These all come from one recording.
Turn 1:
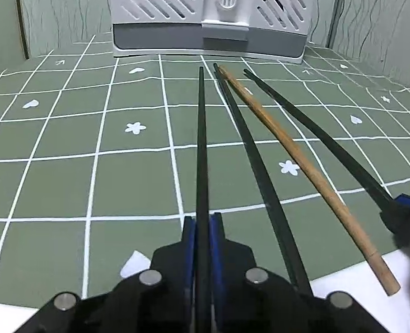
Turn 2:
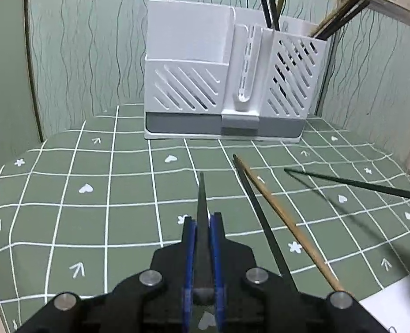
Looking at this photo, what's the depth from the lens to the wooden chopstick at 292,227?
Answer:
Approx. 25.4 cm.
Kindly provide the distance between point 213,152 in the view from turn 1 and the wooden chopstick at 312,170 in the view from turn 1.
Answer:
Approx. 6.6 cm.
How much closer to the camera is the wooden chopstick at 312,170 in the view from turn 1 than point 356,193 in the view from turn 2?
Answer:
15.2 cm.
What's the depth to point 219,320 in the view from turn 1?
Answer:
Approx. 6.9 cm.
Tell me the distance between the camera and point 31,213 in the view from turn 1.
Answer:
Approx. 12.5 cm.
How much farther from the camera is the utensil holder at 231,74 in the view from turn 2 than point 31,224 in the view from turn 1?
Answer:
21.6 cm.
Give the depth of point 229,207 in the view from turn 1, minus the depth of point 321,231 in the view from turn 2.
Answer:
-11.4 cm.
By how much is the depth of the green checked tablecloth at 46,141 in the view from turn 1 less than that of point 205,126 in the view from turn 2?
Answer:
20.1 cm.
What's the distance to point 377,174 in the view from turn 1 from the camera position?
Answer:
Approx. 17.2 cm.
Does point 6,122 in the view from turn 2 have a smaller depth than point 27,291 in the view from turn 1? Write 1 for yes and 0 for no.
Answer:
0
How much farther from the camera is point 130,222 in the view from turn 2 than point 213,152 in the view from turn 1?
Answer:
6.9 cm.
